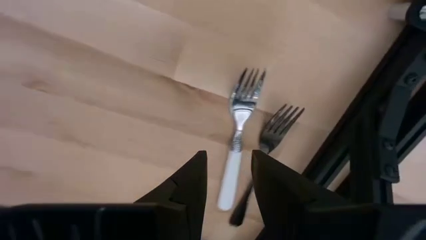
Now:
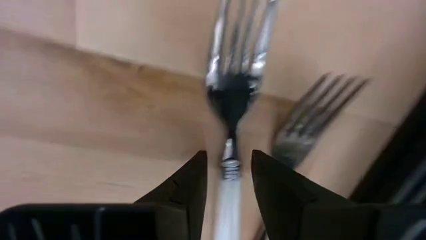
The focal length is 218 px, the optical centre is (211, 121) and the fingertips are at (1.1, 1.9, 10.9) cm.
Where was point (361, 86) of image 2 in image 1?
[302, 111]
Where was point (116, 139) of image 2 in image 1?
[180, 123]
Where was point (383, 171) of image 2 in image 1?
[321, 157]
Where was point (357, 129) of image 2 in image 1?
[306, 132]
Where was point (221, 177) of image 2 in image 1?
[231, 149]
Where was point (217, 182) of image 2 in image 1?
[228, 152]
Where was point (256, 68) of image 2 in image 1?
[254, 98]
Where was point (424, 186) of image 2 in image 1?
[339, 166]
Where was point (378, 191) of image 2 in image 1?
[315, 168]
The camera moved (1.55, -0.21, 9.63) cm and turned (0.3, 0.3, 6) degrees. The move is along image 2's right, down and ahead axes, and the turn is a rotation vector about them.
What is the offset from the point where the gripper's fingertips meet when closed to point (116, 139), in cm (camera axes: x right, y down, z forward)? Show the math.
Same point in image 1: (180, 123)
Lens distortion: small
Without the rotation = (180, 123) rotated by (-0.3, -0.3, -6) degrees = (179, 127)
Parallax in x = 179 - 116 = 63 px
Pixels from centre = 179 - 211 = -32 px
Depth = (focal length * move right - pixels from centre * move ahead) / parallax = (218 * 1.55 - (-32) * 9.63) / 63 = (337.9 - (-308.16)) / 63 = 646.06 / 63 = 10.3 cm
Right of the camera = (x - centre x) * depth / focal length = (116 - 211) * 10.3 / 218 = -4.5 cm
Down from the camera = (y - centre y) * depth / focal length = (139 - 121) * 10.3 / 218 = 0.9 cm
Offset = (right, down, depth) - fingertips = (-4.5, 0.9, 10.3) - (1.1, 1.9, 10.9) = (-5.6, -1.0, -0.6) cm
Would closing now pinch that exact spot? no
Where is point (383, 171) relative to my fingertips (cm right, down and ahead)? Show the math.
Same point in image 1: (321, 157)
Lens distortion: small
Without the rotation = (321, 157) rotated by (-0.3, -0.3, -6) degrees = (323, 146)
Parallax in x = 323 - 383 = -60 px
Pixels from centre = 323 - 211 = 112 px
Depth = (focal length * move right - pixels from centre * move ahead) / parallax = (218 * 1.55 - 112 * 9.63) / (-60) = (337.9 - 1078.56) / (-60) = -740.66 / (-60) = 12.3 cm
Right of the camera: about 9.9 cm
Down from the camera: about 2.9 cm
Offset = (right, down, depth) - fingertips = (9.9, 2.9, 12.3) - (1.1, 1.9, 10.9) = (8.8, 1.0, 1.4) cm
Would closing now pinch that exact spot? no
